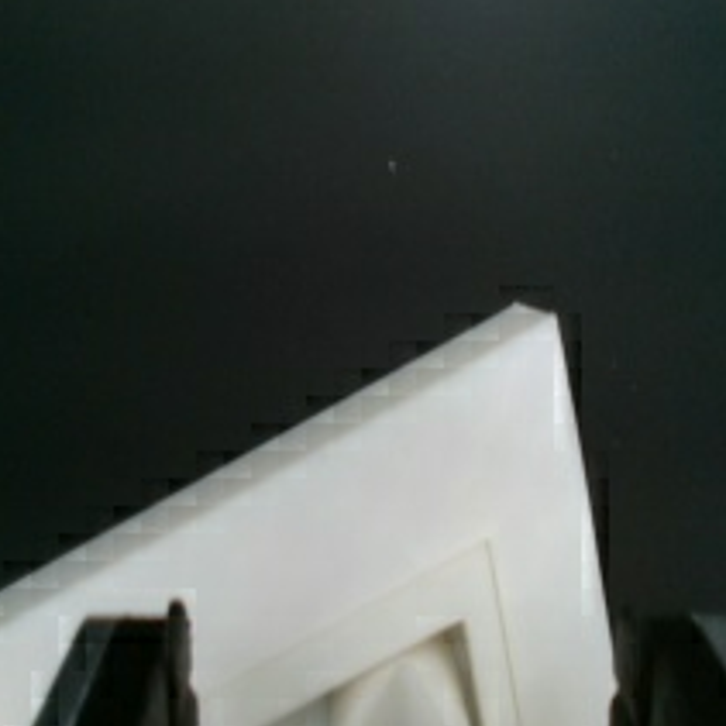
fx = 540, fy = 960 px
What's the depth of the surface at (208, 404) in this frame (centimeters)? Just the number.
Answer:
13.8
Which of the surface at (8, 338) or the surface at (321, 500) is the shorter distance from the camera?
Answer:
surface at (321, 500)
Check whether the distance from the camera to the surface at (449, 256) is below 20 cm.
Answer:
Yes.
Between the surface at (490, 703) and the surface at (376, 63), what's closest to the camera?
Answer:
surface at (490, 703)
